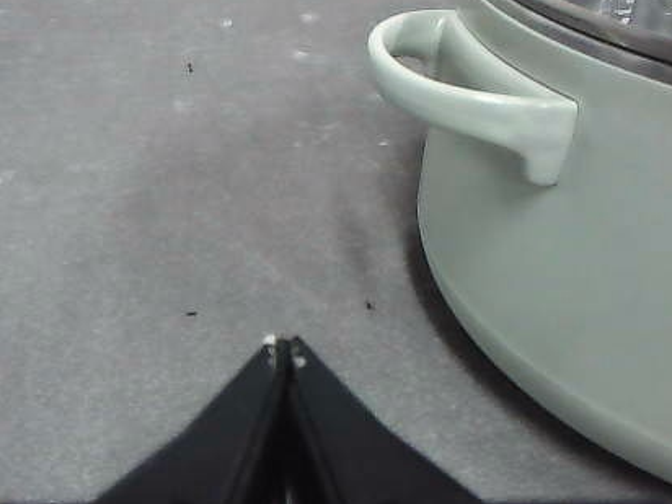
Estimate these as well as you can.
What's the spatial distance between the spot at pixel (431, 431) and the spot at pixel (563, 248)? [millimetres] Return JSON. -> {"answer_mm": 84}
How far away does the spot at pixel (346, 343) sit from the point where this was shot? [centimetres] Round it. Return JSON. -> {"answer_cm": 29}
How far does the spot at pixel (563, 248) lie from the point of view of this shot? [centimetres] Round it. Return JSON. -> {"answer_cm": 21}
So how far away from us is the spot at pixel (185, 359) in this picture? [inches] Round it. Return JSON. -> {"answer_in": 11}
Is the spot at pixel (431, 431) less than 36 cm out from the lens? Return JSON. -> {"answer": true}
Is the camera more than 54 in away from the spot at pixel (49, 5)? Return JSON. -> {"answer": false}
